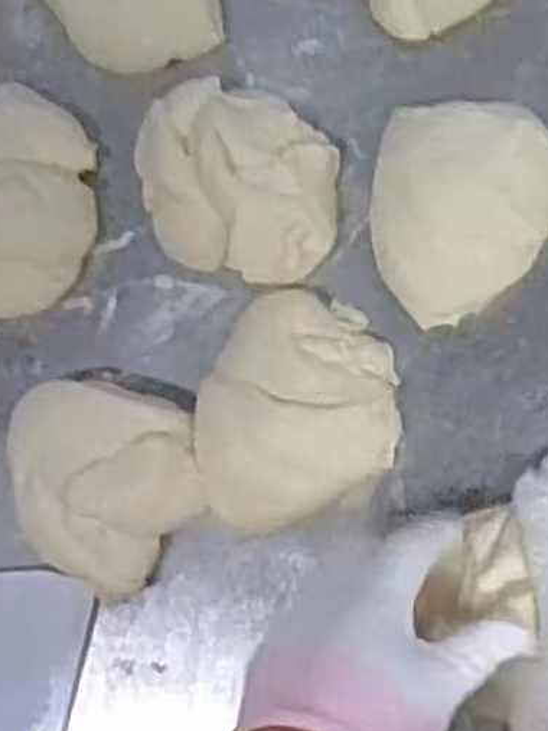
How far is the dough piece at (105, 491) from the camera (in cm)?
52.6
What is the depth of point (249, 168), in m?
0.506
